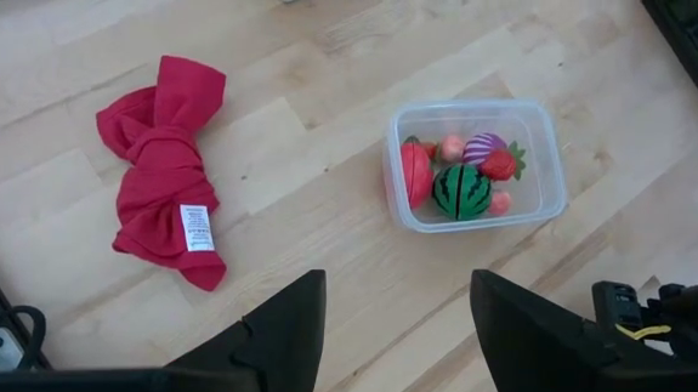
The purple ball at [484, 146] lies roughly 35.1 cm from the fingertips.
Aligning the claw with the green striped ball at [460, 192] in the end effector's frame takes 8.2 cm right and 4.9 cm down.
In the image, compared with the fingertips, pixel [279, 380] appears lower.
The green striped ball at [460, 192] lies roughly 29.5 cm from the fingertips.
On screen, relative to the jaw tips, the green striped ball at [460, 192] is higher.
